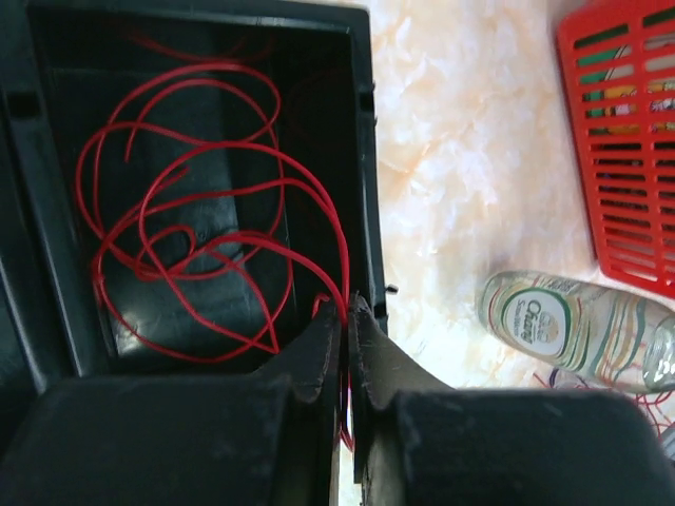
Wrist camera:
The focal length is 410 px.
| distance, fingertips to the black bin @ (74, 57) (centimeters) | 14.1 |
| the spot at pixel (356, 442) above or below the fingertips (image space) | below |
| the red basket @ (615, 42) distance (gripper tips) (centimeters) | 29.8 |
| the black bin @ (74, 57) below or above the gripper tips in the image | above |
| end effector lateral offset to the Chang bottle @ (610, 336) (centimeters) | 16.3 to the right |
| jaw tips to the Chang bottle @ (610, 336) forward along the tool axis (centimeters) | 4.3 |
